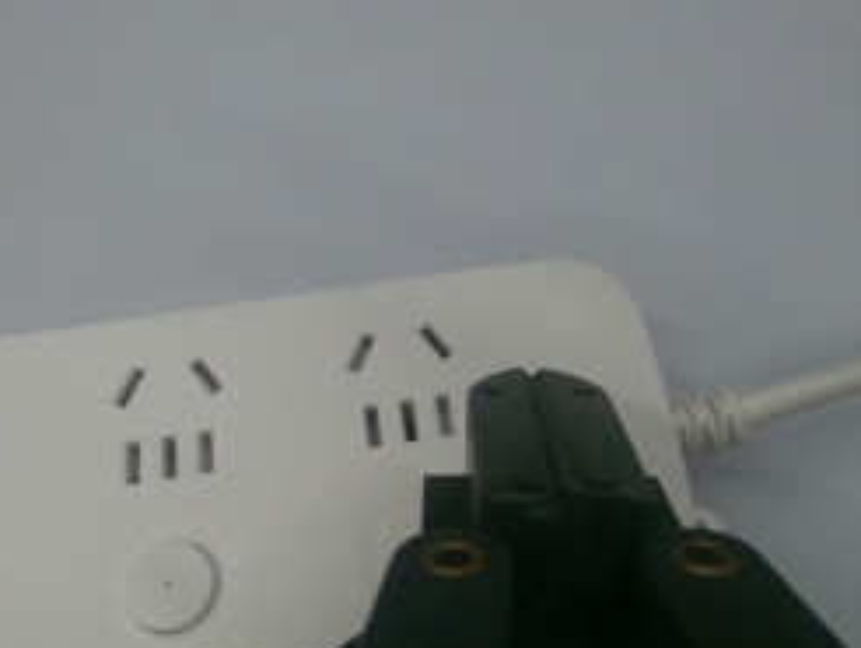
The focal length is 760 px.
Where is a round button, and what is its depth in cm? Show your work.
Position in the image: (173, 579)
Endpoints: (127, 586), (215, 586)
Size in pixels = 215 - 127 = 88 px
Physical size ≈ 1.4 cm
Distance = focal length * physical size / size in pixels = 760 * 1.4 / 88 = 12.1 cm
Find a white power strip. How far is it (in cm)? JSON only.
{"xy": [33, 516], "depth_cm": 12.8}
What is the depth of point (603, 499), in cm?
7.6
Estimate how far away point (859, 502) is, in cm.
16.1
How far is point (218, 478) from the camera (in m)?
0.131
